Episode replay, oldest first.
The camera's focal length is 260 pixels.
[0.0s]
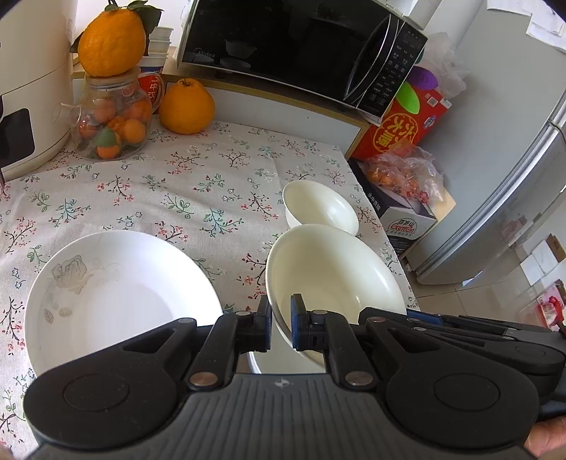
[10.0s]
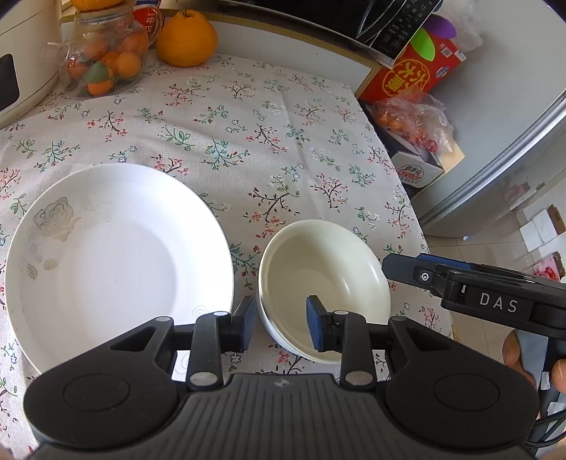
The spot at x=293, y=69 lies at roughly 48 cm from the camera.
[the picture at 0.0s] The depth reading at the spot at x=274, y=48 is 38 cm.
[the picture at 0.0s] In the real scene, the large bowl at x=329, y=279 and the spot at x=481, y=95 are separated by 88 cm, point to point.
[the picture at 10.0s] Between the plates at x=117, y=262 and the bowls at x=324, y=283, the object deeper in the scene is the bowls.
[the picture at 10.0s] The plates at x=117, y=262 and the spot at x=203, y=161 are 15 cm apart.
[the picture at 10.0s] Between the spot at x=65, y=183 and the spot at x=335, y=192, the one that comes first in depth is the spot at x=65, y=183.
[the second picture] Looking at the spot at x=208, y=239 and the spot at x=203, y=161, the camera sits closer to the spot at x=208, y=239.
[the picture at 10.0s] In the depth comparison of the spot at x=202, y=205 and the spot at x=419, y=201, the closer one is the spot at x=202, y=205.
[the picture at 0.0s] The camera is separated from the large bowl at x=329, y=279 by 20 cm.
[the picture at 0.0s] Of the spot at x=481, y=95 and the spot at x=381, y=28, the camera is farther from the spot at x=481, y=95.
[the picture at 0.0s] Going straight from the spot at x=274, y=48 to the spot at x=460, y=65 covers 57 cm.
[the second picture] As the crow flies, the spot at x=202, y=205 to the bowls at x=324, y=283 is 12 cm.
